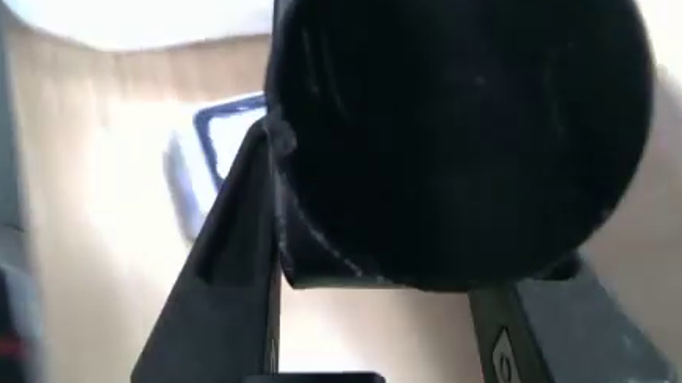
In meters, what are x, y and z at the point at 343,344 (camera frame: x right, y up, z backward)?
(0.002, -0.123, -0.422)

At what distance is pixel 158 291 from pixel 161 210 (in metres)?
0.067

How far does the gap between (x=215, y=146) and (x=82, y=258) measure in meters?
0.129

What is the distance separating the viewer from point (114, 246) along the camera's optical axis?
388mm

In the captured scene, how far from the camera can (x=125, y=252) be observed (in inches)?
15.34

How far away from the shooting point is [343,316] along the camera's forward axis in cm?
43.4

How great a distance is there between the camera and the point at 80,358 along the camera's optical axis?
1.144ft

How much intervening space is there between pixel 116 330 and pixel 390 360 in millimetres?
215

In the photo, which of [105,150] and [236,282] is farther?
[105,150]

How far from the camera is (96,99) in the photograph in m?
0.438

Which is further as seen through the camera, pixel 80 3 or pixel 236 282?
pixel 80 3

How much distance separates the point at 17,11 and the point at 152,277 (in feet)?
0.895

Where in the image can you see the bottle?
(459,96)

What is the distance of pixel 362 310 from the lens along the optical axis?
44.2 cm

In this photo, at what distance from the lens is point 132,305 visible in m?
0.375

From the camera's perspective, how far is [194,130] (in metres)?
0.391

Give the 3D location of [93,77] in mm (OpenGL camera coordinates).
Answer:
(-224, 103, -447)
